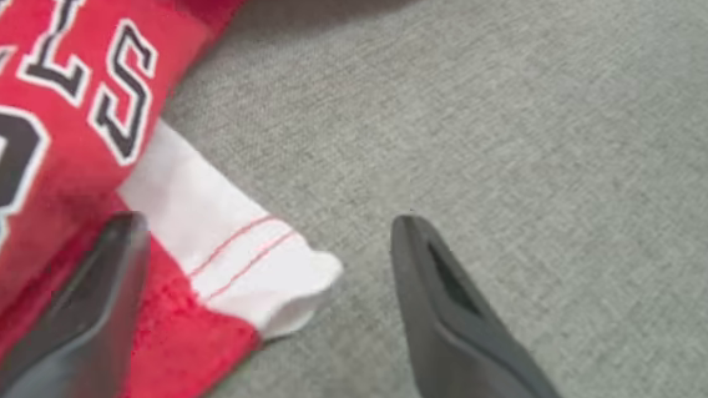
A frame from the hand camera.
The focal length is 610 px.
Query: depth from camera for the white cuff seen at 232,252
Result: About 11 cm.
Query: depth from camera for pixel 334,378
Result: About 10 cm.
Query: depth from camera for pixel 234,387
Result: About 9 cm.
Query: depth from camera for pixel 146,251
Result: About 9 cm.
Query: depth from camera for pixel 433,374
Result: About 9 cm.
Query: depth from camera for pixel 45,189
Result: About 8 cm.
